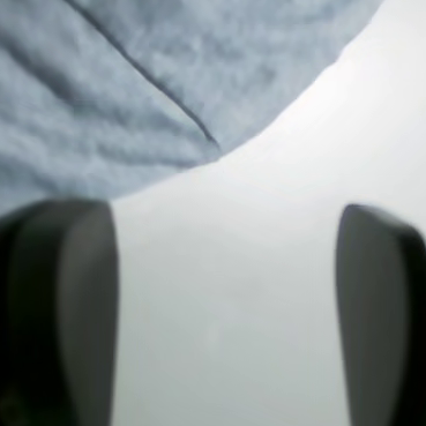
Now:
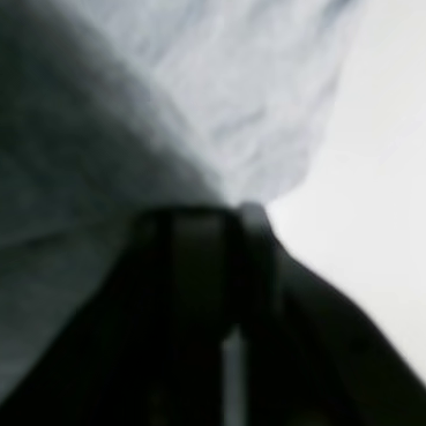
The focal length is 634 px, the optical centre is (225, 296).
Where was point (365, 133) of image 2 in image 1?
out of view
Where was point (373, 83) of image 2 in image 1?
out of view
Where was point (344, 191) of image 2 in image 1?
out of view
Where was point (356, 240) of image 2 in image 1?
out of view
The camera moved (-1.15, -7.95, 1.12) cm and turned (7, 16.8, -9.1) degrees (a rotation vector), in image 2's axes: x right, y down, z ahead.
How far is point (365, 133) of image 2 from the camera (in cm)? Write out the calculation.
Match in image 1: out of view, so can't triangulate
Depth by eye ≈ 39.1 cm
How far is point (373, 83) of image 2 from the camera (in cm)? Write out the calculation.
Match in image 1: out of view, so can't triangulate
Depth by eye ≈ 38.5 cm
